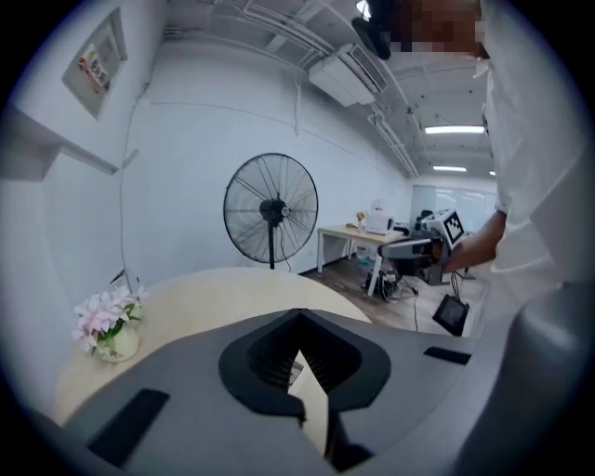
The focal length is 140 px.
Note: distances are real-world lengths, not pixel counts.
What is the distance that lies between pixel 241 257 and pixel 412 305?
2120mm

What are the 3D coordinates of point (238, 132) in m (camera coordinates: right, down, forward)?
(-0.621, -1.142, 1.188)

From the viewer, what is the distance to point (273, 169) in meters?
0.88

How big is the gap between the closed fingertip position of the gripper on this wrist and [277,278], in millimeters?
572

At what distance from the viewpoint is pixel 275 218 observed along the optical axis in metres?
1.02

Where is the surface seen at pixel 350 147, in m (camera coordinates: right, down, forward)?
(1.001, -1.804, 2.303)

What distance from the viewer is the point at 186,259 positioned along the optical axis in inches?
44.39

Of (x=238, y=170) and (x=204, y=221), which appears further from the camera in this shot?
(x=204, y=221)

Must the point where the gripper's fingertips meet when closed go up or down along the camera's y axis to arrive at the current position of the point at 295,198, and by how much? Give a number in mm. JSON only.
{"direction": "up", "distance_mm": 385}

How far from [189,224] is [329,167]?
2070mm

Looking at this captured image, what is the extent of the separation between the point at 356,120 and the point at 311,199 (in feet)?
9.04

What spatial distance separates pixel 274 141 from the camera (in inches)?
57.09

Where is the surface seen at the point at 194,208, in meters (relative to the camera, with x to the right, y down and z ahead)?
(-0.955, -0.302, 1.114)

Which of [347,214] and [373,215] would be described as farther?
[347,214]

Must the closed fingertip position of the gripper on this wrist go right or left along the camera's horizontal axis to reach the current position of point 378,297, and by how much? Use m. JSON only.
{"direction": "right", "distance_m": 1.020}

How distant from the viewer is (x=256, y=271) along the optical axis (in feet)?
2.40

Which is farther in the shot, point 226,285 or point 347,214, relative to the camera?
point 347,214

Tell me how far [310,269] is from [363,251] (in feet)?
4.52

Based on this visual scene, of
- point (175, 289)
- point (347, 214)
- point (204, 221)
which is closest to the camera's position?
point (175, 289)

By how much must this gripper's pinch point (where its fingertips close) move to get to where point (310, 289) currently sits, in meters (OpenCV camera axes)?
(0.047, 0.150, 0.457)

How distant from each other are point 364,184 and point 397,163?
2.83 metres

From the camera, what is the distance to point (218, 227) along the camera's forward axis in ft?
4.21

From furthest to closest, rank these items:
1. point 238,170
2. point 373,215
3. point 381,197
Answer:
point 381,197 → point 373,215 → point 238,170

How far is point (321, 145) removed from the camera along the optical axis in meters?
1.88

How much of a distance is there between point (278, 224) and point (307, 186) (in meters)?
0.38

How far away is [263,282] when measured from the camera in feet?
2.04

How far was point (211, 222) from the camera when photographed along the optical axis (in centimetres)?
123.8
